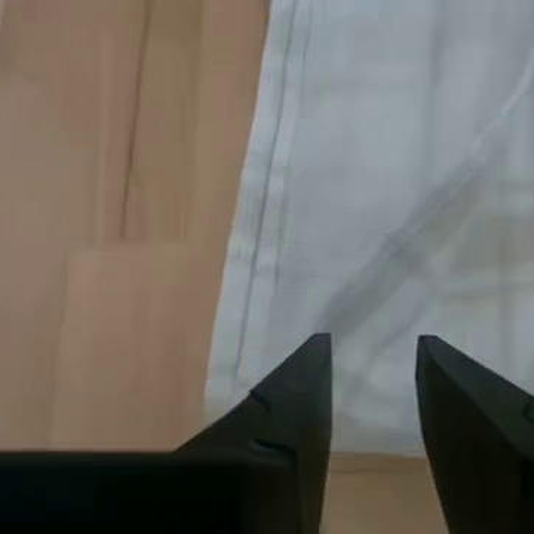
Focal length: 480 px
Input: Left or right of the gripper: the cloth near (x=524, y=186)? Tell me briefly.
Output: Right, judging by the image.
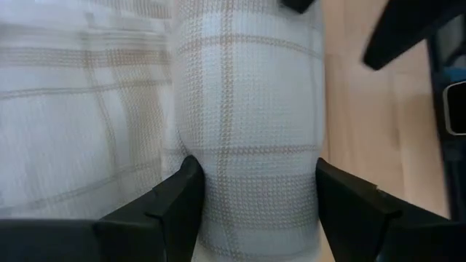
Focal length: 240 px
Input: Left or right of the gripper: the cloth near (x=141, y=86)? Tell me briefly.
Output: Left, judging by the image.
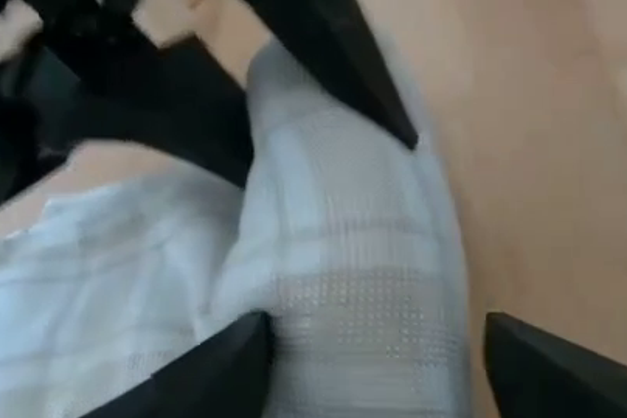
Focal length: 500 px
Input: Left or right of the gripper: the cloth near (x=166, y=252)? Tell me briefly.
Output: Left, judging by the image.
